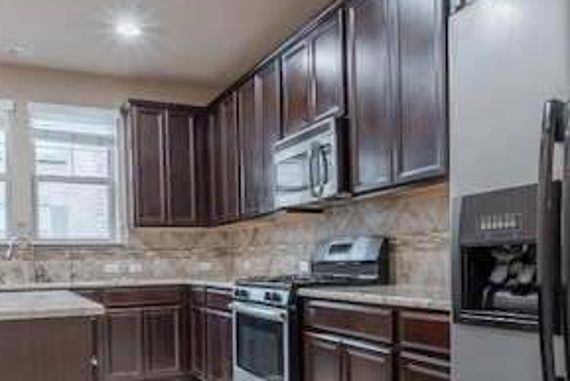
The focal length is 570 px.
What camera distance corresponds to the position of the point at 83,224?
5.18 metres

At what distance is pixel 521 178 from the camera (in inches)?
60.2

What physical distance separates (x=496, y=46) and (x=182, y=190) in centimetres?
391

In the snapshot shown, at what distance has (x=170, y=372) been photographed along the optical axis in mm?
4590

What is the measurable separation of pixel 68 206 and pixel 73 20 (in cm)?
174

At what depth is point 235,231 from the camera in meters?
5.54

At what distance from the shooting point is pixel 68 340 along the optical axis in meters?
1.96

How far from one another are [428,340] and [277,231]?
2702 mm

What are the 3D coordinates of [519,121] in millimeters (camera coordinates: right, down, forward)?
(617, -172, 1552)

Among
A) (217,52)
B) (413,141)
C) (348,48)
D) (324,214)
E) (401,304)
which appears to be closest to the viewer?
(401,304)

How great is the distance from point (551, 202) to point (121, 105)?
4.55 meters

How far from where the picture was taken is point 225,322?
404 cm

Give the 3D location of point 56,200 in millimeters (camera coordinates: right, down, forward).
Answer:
(-2068, 106, 5090)

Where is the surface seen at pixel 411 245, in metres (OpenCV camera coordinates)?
(0.70, 0.32, 3.17)

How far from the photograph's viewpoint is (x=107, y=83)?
5340 mm

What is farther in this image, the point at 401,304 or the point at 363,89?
the point at 363,89

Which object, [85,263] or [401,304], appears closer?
[401,304]

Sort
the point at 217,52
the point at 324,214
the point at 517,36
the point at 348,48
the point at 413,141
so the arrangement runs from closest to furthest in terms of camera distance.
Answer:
the point at 517,36
the point at 413,141
the point at 348,48
the point at 324,214
the point at 217,52

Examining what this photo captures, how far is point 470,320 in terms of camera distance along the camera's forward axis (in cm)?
165

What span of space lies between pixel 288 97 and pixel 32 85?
100 inches

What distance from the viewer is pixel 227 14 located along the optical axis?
4.11 metres

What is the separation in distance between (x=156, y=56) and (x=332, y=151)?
2.33m

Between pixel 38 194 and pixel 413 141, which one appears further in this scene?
pixel 38 194
